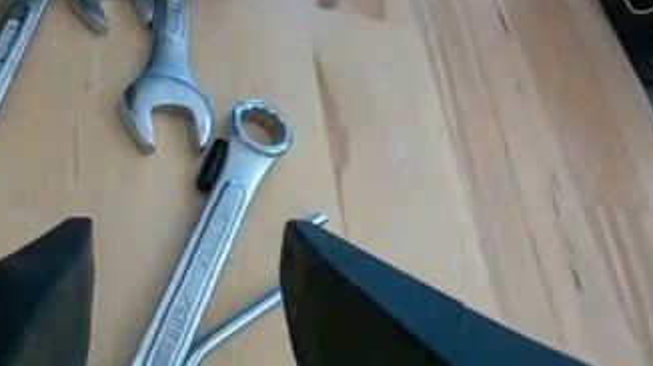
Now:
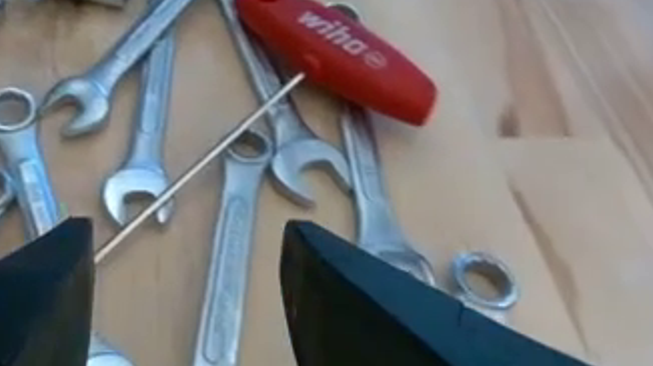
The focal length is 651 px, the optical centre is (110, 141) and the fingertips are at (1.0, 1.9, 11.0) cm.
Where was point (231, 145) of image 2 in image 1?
out of view
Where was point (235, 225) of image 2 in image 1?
[12, 29]
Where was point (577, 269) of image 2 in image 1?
[354, 137]
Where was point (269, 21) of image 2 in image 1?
out of view
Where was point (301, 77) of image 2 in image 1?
out of view
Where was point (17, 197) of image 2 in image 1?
out of view
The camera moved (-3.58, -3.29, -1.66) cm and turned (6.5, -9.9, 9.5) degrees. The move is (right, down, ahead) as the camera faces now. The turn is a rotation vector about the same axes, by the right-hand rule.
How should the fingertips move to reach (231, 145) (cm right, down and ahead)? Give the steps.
Same point in image 1: out of view, so can't triangulate
Estimated depth ~ 21.0 cm
Right of the camera = (x - centre x) * depth / focal length = (231 - 110) * 21.0 / 651 = 3.9 cm
Down from the camera = (y - centre y) * depth / focal length = (145 - 141) * 21.0 / 651 = 0.1 cm
Offset = (right, down, depth) - fingertips = (3.9, 0.1, 21.0) - (1.0, 1.9, 11.0) = (2.9, -1.8, 10.0) cm
Would closing now pinch that exact spot? no
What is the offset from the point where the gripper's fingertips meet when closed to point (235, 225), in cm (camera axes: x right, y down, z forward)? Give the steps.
Same point in image 1: (12, 29)
Lens distortion: small
Without the rotation = (12, 29) rotated by (-6.5, 9.9, -9.5) degrees = (115, 113)
Shift in x = 115 - 235 = -120 px
Pixels from centre = 115 - 110 = 5 px
Depth = (focal length * move right - pixels from centre * move ahead) / shift = (651 * (-3.58) - 5 * (-1.66)) / (-120) = (-2330.58 - (-8.3)) / (-120) = -2322.28 / (-120) = 19.4 cm
Right of the camera = (x - centre x) * depth / focal length = (235 - 110) * 19.4 / 651 = 3.7 cm
Down from the camera = (y - centre y) * depth / focal length = (225 - 141) * 19.4 / 651 = 2.5 cm
Offset = (right, down, depth) - fingertips = (3.7, 2.5, 19.4) - (1.0, 1.9, 11.0) = (2.7, 0.6, 8.4) cm
Would closing now pinch that exact spot? no
